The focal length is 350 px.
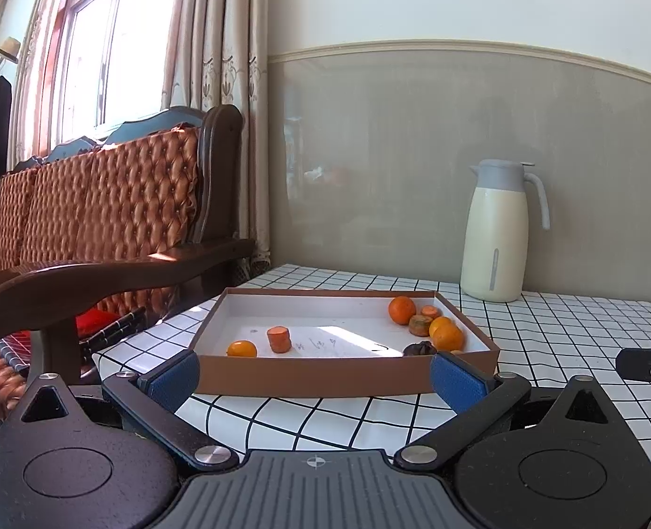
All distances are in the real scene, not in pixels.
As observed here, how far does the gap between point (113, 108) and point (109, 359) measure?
1.35m

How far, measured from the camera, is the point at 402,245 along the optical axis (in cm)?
81.3

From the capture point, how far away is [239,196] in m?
0.87

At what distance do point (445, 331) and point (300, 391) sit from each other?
203mm

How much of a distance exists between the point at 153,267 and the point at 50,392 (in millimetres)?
521

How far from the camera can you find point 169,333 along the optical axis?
457mm

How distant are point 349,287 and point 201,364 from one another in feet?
1.42

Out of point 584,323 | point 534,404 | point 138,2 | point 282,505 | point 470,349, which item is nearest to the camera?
point 282,505

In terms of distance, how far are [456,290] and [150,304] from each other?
68.9 centimetres

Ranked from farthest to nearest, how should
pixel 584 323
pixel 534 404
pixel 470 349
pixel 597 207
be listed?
1. pixel 597 207
2. pixel 584 323
3. pixel 470 349
4. pixel 534 404

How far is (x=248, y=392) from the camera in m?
0.33

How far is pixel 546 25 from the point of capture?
57.7 cm

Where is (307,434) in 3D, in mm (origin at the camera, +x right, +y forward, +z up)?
(-15, 286, -150)

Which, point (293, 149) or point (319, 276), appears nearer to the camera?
point (319, 276)

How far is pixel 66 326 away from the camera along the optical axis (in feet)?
1.32

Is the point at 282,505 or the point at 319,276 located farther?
the point at 319,276

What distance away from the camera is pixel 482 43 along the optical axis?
0.64 m

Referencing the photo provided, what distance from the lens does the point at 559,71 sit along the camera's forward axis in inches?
23.27

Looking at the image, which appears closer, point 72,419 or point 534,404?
point 72,419

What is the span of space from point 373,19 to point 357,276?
65.4 cm

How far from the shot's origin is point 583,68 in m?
0.56

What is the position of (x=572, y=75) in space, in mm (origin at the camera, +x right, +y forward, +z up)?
(578, 580, 441)

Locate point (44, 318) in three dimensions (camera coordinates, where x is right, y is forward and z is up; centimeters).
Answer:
(-35.9, 34.0, -6.8)
